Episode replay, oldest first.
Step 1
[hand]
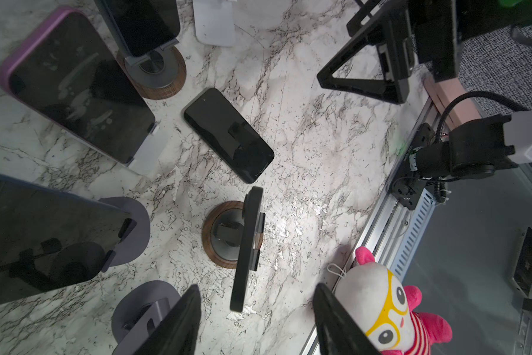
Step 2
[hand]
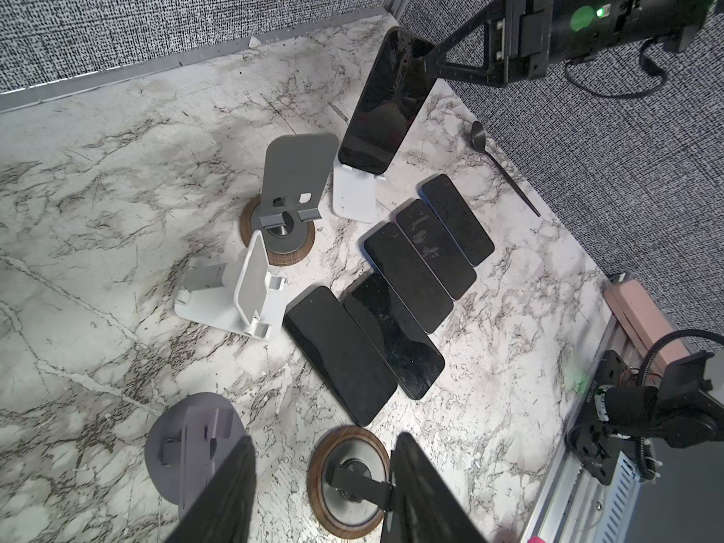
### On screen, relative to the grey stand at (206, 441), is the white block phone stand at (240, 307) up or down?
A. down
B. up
B

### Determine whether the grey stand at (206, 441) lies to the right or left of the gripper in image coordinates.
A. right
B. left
B

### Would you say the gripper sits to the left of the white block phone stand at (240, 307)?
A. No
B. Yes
A

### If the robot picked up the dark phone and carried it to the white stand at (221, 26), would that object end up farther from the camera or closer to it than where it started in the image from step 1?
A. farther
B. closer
A

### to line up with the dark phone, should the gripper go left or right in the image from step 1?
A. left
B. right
A

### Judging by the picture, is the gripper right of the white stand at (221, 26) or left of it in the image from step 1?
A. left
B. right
B

